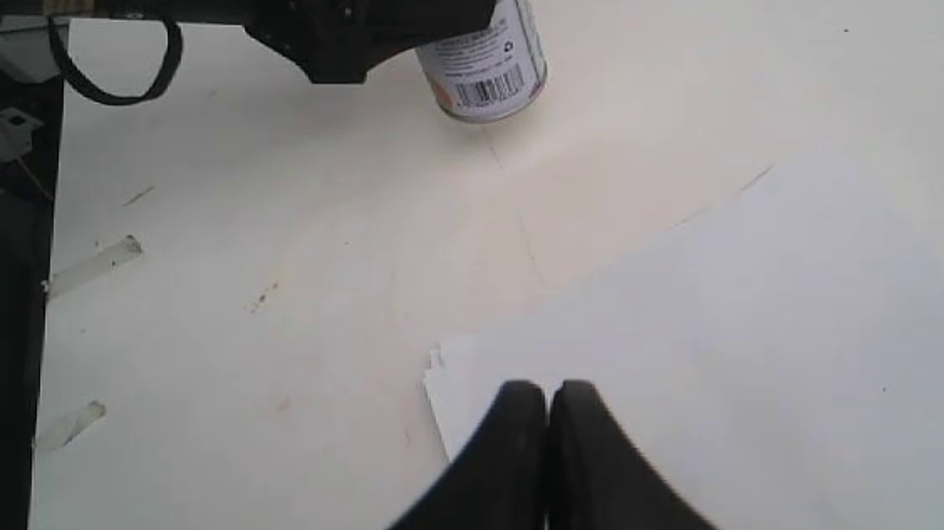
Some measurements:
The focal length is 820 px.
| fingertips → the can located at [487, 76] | 0.30 m |
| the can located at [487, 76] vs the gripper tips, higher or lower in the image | Higher |
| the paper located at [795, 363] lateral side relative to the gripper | Right |
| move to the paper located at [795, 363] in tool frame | 0.11 m to the right / 0.09 m down / 0.20 m forward |
